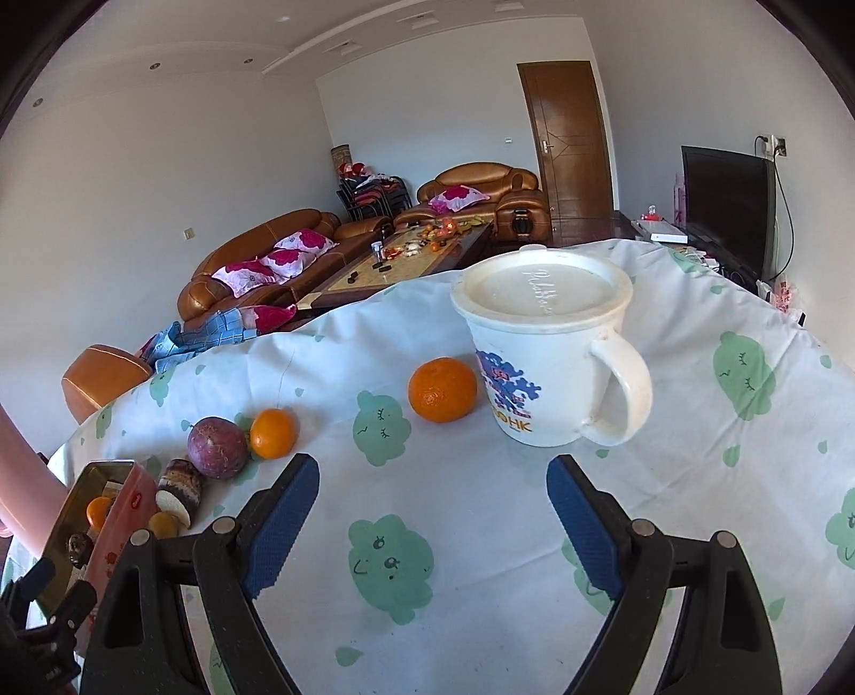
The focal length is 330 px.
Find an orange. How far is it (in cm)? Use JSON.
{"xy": [443, 387], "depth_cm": 22.0}
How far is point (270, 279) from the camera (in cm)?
215.4
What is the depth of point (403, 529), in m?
0.168
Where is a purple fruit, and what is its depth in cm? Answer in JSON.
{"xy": [218, 449], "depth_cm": 20.4}
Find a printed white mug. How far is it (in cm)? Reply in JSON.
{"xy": [565, 300], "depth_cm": 15.7}
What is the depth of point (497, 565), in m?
0.140
